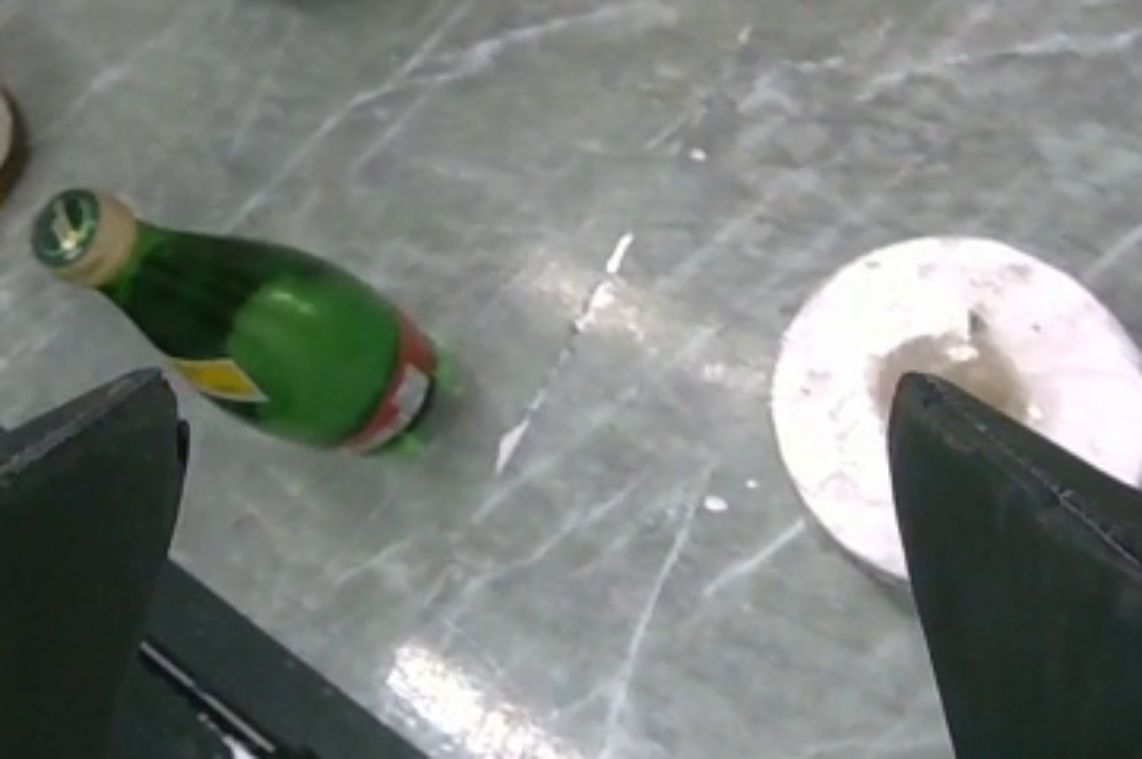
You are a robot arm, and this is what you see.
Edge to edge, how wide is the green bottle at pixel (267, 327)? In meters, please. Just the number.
0.053
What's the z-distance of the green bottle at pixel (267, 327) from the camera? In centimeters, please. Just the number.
42.2
